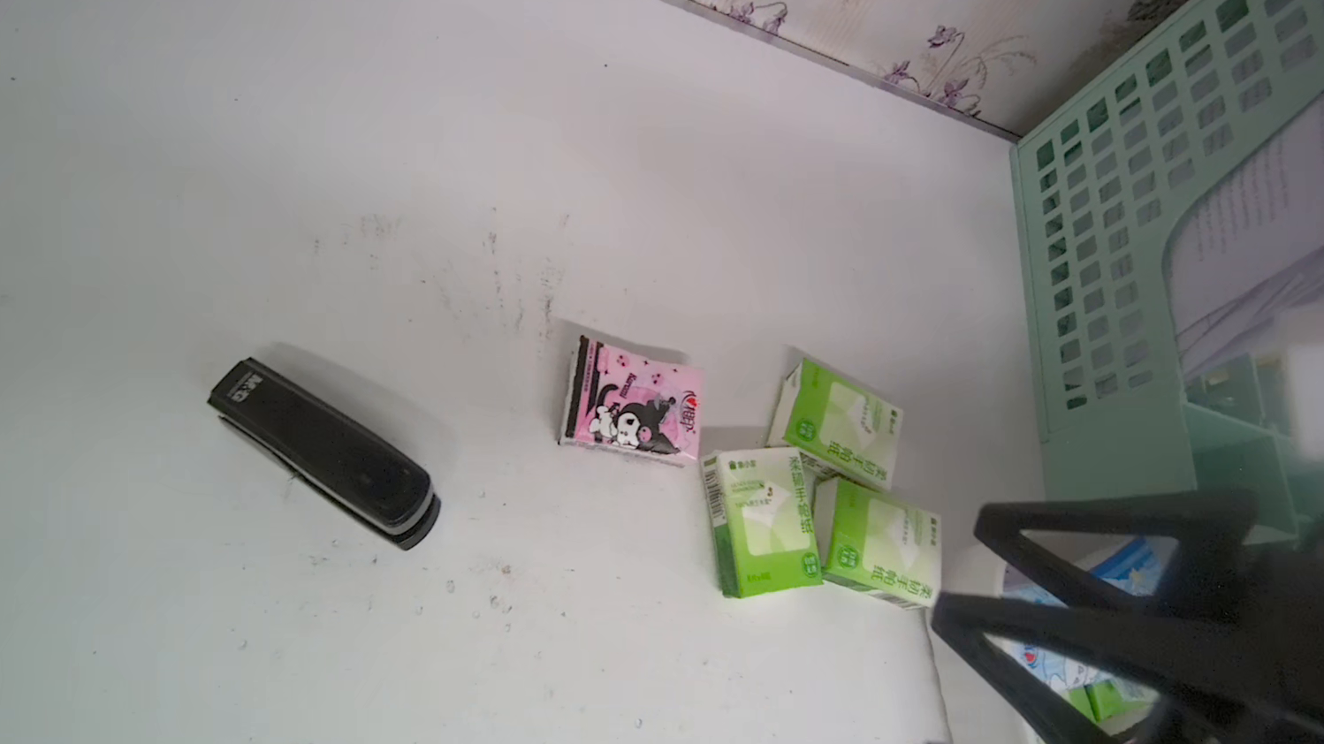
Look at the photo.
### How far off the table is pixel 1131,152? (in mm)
It's 85 mm up.

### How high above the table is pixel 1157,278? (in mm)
Its height is 86 mm.

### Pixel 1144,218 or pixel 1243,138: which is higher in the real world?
It's pixel 1243,138.

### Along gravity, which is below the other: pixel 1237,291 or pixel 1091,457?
Pixel 1091,457 is lower.

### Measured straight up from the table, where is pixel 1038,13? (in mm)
Its height is 65 mm.

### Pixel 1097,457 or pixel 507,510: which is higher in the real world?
It's pixel 1097,457.

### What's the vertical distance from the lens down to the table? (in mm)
It's 312 mm up.

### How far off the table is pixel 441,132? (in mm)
Its height is 0 mm.

